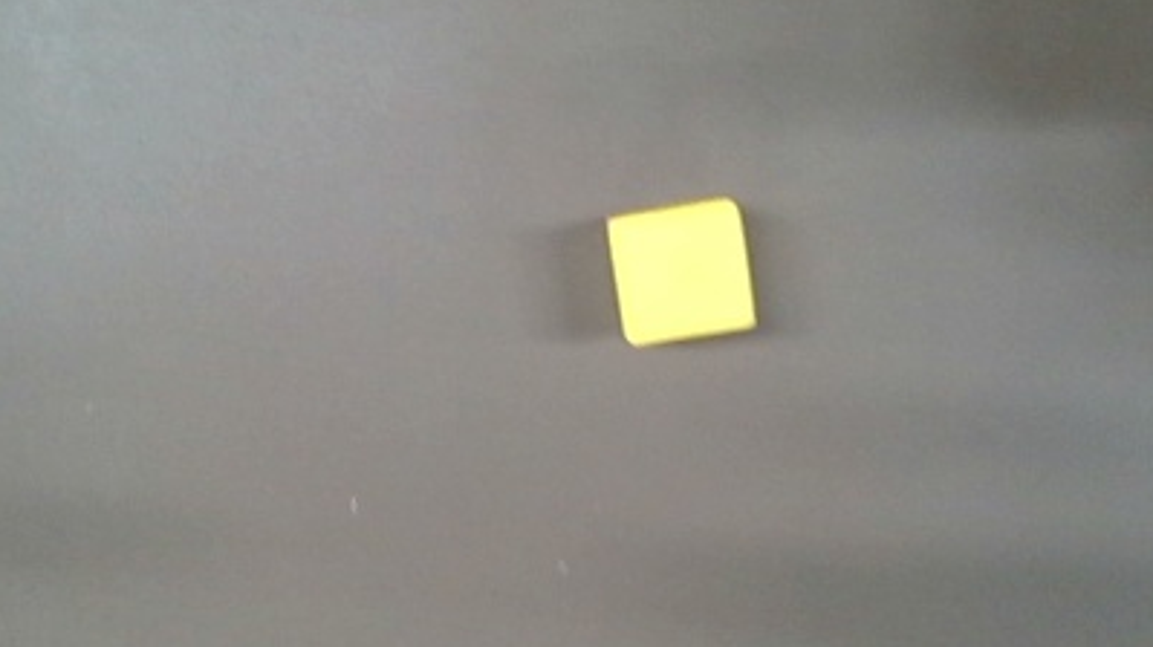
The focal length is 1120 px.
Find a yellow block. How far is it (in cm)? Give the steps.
Pixel: (680, 258)
Edges: (617, 282), (746, 262)
Size in pixels = √((746 - 617)² + (282 - 262)²) = 131 px
Physical size ≈ 5.0 cm
Depth = focal length × physical size / size in pixels = 1120 × 5.0 / 131 = 42.7 cm
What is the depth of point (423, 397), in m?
0.500
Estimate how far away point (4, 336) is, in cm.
51.6
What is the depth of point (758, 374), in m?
0.483
